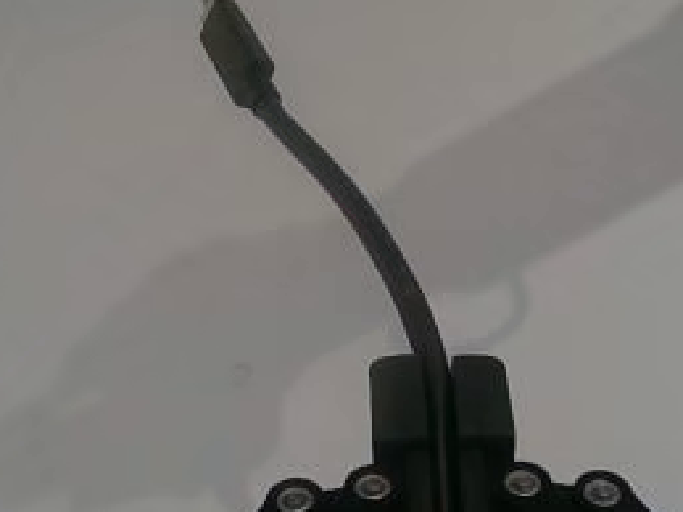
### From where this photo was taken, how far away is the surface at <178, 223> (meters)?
Looks like 0.464 m.

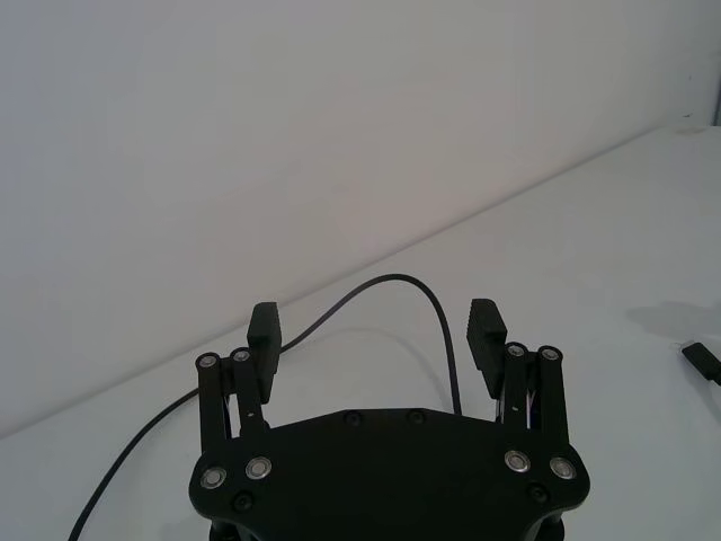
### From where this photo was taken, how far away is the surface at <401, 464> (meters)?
Looks like 0.103 m.

